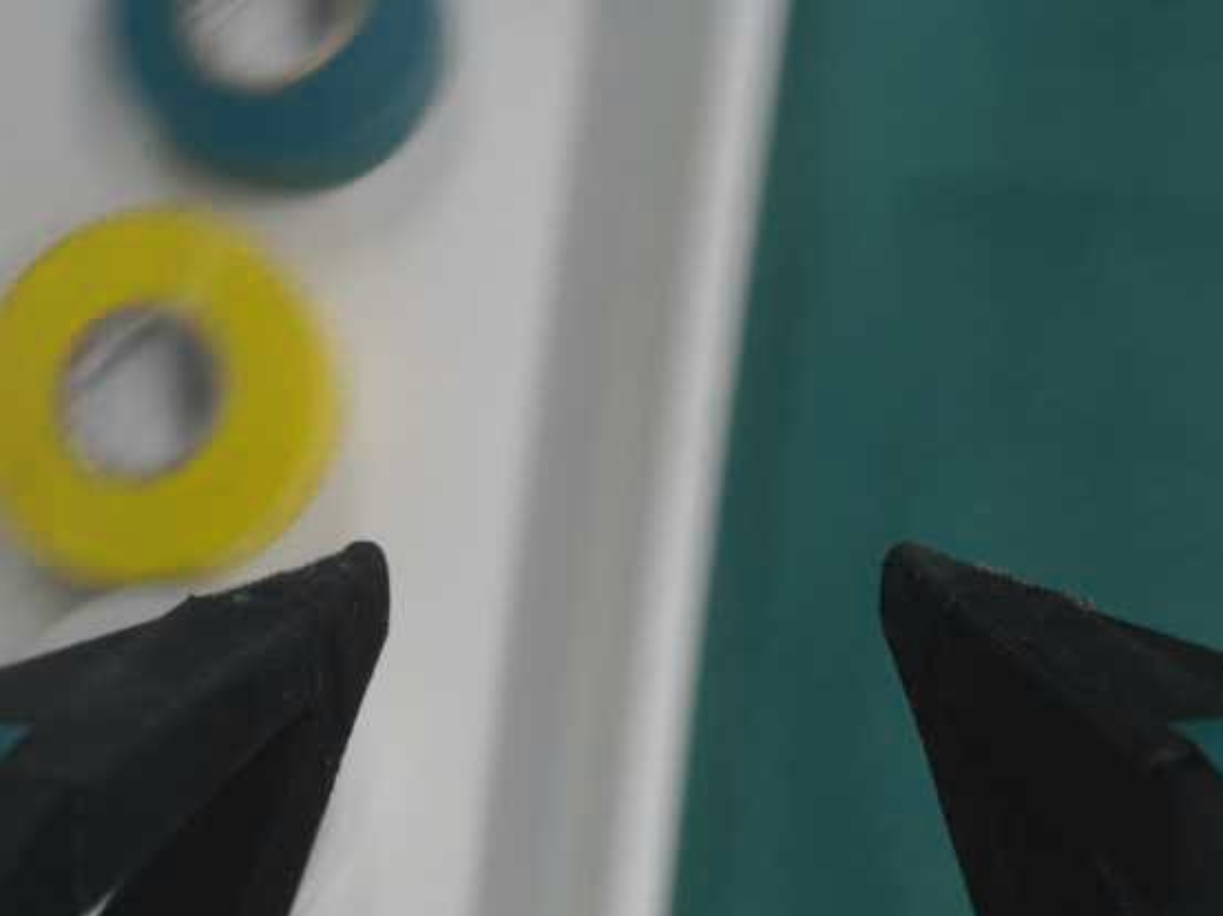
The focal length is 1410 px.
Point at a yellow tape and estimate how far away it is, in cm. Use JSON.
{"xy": [102, 529], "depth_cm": 29.7}
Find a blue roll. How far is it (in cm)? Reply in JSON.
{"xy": [315, 131], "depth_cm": 30.5}
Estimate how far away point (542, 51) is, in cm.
32.3
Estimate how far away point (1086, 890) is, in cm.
12.9
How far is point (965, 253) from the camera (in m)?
0.311
